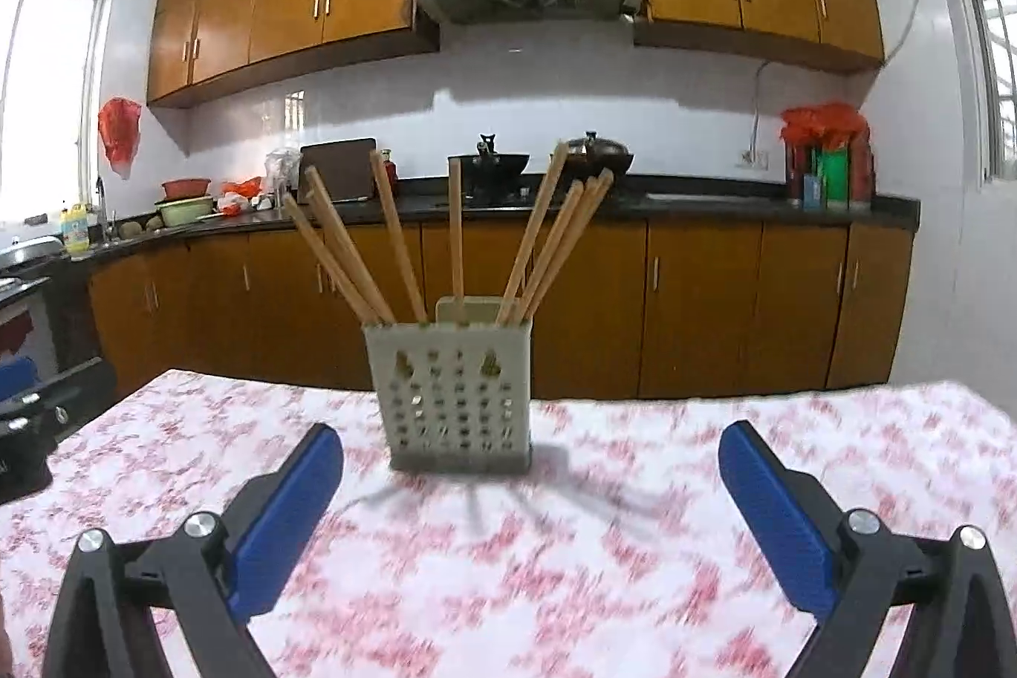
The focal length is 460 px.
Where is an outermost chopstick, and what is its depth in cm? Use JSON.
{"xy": [363, 311], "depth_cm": 33.8}
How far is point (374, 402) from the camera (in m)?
0.51
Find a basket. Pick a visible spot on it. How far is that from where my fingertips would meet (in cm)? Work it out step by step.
Where the fingertips would meet: pixel (535, 427), depth ≈ 12.9 cm
Basket: pixel (450, 385), depth ≈ 35.8 cm
Forward = object depth - fingertip depth = 35.8 - 12.9 = 22.9 cm
Right of the fingertips ≈ -6.6 cm
Down from the fingertips ≈ 3.1 cm
Total distance = √(forward² + right² + down²) = √(22.9² + (-6.6)² + 3.1²) = 24.0 cm
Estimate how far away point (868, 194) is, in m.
1.62
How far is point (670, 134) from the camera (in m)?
1.90
